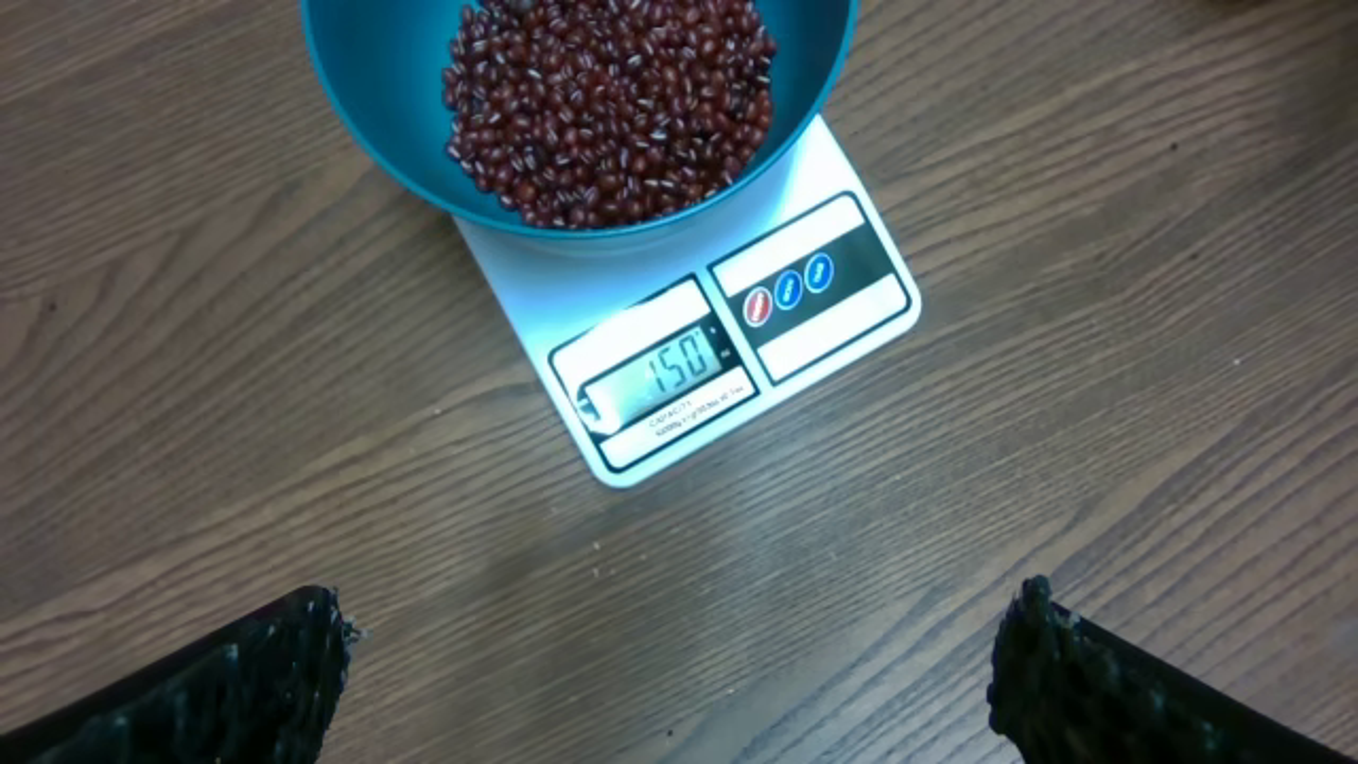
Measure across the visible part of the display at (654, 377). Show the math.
True size ≈ 5.2 cm
Edge pixels: (596, 410), (712, 346)
Size in the image = √((712 - 596)² + (410 - 346)²) = 132 px
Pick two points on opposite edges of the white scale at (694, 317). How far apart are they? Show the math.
True size ≈ 15.1 cm
Edge pixels: (531, 361), (859, 184)
Size in the image = √((859 - 531)² + (361 - 184)²) = 373 px
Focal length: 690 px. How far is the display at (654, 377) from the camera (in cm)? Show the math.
Distance from the camera = focal length · true size / size in the image = 690 · 5.2 / 132 = 27.2 cm
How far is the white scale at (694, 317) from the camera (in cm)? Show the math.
Distance from the camera = focal length · true size / size in the image = 690 · 15.1 / 373 = 27.9 cm
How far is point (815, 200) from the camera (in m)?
0.280
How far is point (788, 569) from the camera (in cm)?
28.5
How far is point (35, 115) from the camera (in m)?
0.306
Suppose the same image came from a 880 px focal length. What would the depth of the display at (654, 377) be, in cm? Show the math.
Distance from the camera = focal length · true size / size in the image = 880 · 5.2 / 132 = 34.7 cm
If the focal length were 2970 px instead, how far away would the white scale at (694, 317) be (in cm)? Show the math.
Distance from the camera = focal length · true size / size in the image = 2970 · 15.1 / 373 = 120.2 cm
